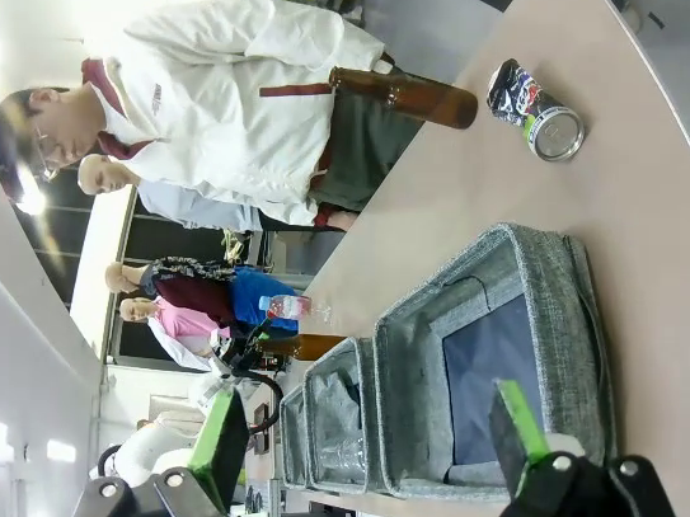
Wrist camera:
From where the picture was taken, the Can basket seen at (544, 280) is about 0.33 m away.
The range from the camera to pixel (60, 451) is 3.55 m.
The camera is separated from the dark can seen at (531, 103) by 0.40 m.
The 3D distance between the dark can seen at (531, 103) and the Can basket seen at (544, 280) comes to 0.18 m.
